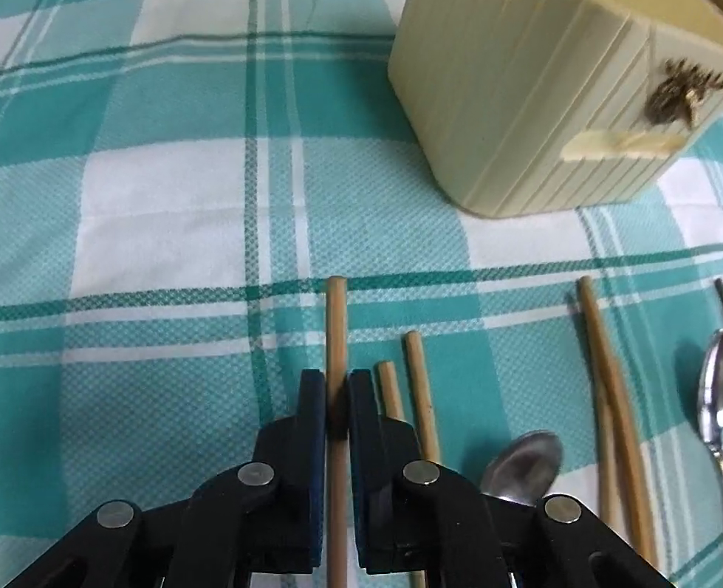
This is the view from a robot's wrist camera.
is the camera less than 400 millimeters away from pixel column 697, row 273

Yes.

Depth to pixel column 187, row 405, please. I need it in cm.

15.6 centimeters.

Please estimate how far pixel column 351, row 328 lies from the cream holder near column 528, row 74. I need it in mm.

118 millimeters.

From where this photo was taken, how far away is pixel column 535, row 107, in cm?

15.0 centimeters.

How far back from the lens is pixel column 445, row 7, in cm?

16.7 centimeters.

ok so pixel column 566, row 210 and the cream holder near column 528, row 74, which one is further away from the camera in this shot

Pixel column 566, row 210.

